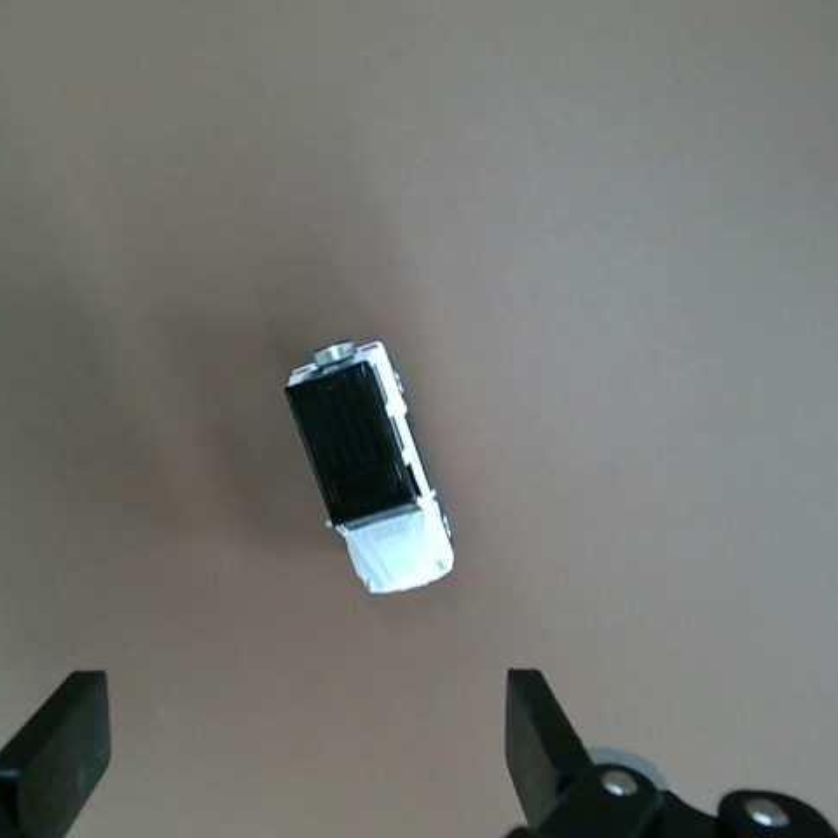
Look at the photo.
* **end effector to the white jeep toy at pixel (370, 461) axial (inches):** 5.8
* **the white jeep toy at pixel (370, 461) lateral displacement (inches):** right by 0.7
